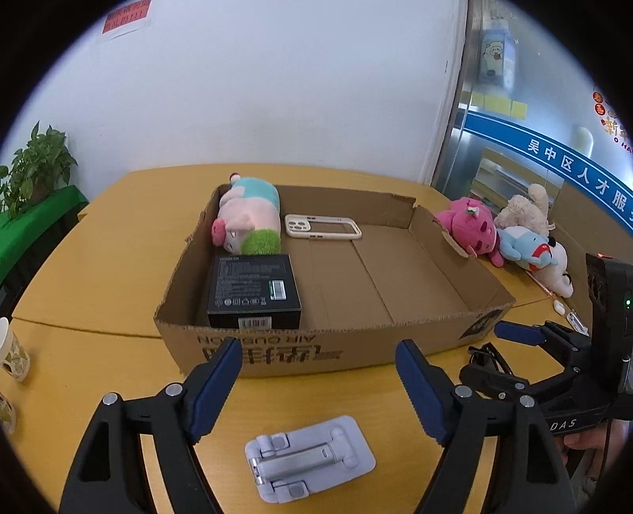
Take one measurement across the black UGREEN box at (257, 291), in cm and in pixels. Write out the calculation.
Real size ≈ 9.7 cm
Edge pixels: (209, 293), (297, 291)
Apparent size = sqrt((297 - 209)^2 + (293 - 291)^2) = 88 px
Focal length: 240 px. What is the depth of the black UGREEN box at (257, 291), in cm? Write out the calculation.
Distance = focal length * real size / apparent size = 240 * 9.7 / 88 = 26.5 cm
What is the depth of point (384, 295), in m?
0.35
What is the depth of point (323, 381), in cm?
23.7
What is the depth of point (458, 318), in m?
0.22
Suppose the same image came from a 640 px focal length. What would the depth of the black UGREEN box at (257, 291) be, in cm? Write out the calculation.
Distance = focal length * real size / apparent size = 640 * 9.7 / 88 = 70.5 cm
